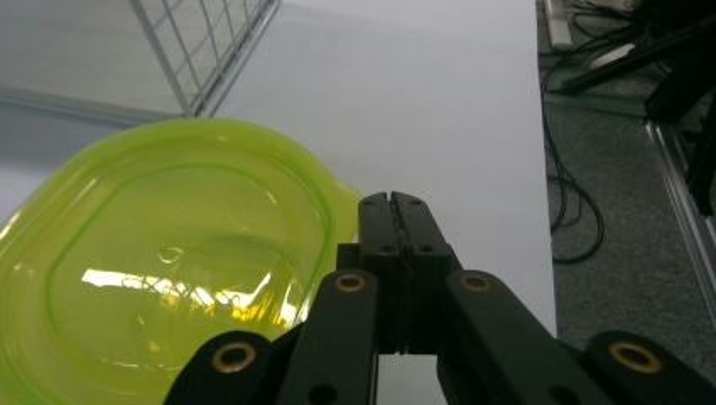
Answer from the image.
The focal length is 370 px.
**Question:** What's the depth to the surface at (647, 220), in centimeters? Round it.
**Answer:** 94 cm or so.

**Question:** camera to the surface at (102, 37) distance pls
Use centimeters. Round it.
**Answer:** Maybe 25 cm.

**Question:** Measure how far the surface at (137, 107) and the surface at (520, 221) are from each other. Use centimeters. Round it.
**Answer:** About 22 cm.

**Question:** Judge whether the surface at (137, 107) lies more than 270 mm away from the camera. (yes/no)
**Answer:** no

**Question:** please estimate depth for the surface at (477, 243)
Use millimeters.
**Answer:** The depth is 184 mm.

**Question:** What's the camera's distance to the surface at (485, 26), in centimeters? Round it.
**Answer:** It's roughly 28 cm from the lens.

